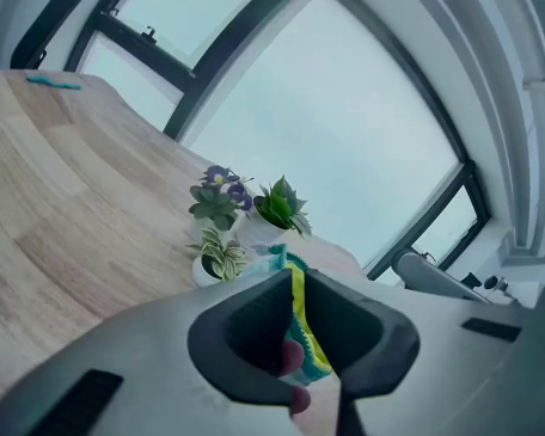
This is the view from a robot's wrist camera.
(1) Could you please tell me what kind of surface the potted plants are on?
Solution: They are on a light wood-grain surface.
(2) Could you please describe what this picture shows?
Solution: A gripper with dark fingertips is at a blue and yellow cloth-like item, with small potted plants behind it on a wooden surface near large windows.
(3) Give the depth of the purple-flowered plant near x=215, y=192 relative to the camera. Report lengths in centimetres. A rough figure will do. Leave out the unit.
Solution: 27
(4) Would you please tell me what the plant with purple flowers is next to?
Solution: It is next to other small potted green plants.
